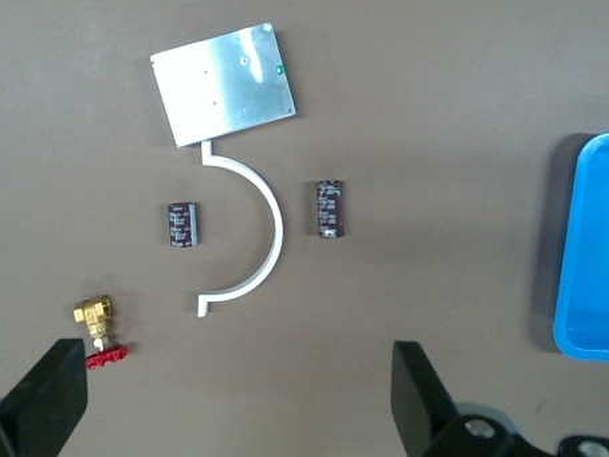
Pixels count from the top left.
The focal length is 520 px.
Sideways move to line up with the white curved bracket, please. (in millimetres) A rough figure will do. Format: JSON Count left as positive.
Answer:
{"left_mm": 51}
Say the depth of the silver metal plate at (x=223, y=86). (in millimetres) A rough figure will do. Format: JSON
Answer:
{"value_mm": 539}
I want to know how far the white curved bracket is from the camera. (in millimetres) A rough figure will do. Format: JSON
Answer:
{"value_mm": 564}
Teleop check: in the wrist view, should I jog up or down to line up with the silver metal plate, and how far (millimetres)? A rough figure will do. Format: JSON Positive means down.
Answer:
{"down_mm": -119}
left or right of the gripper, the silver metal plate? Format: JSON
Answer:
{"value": "left"}
